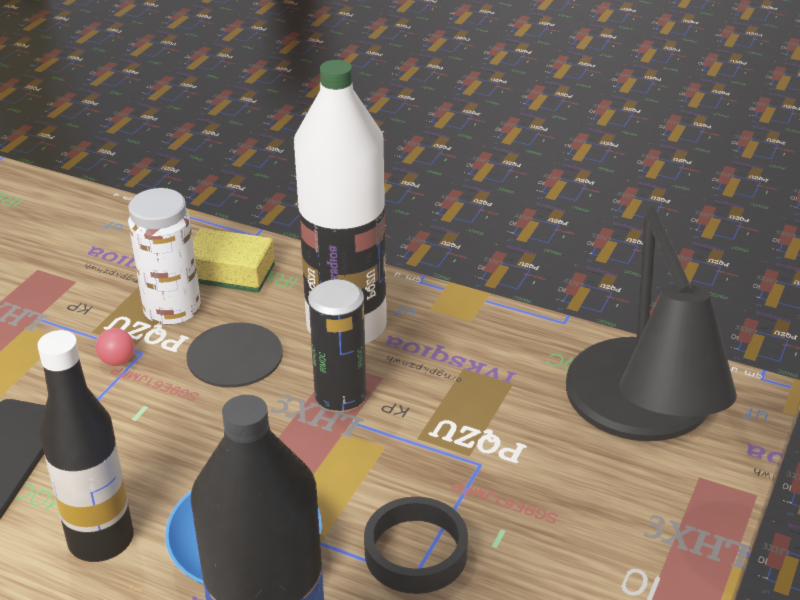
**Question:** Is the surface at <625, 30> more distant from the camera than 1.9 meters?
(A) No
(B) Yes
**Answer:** (B) Yes

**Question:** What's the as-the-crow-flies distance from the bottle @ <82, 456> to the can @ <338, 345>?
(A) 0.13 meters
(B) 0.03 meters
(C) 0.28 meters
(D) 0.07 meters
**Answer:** (C) 0.28 meters

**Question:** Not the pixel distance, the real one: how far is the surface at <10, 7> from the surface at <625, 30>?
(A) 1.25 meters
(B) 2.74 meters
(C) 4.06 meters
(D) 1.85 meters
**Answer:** (D) 1.85 meters

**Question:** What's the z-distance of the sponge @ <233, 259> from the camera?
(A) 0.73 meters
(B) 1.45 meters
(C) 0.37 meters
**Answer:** (B) 1.45 meters

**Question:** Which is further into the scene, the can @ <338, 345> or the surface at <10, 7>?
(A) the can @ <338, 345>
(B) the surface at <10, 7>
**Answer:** (B) the surface at <10, 7>

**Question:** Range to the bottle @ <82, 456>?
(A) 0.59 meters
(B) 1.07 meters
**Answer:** (B) 1.07 meters

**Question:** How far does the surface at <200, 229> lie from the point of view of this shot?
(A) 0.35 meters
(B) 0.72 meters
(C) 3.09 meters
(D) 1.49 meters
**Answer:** (D) 1.49 meters

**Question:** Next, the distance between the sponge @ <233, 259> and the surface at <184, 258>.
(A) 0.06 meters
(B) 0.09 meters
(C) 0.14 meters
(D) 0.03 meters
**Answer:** (B) 0.09 meters

